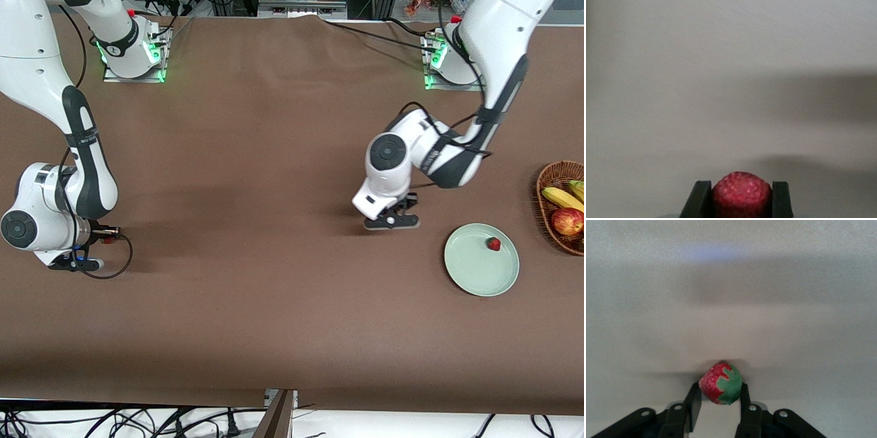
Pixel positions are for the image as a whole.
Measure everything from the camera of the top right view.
Estimate, in the real 3D scene, the distance from point (868, 201) to the strawberry at (740, 207). I need it in cm. Digits only. 9.6
closer to camera: the strawberry at (740, 207) or point (731, 57)? strawberry at (740, 207)
What is the depth value of point (861, 14), in cm? Digits only. 17.2
How much distance separates the camera from point (747, 119), in cm? Digits only. 20.8
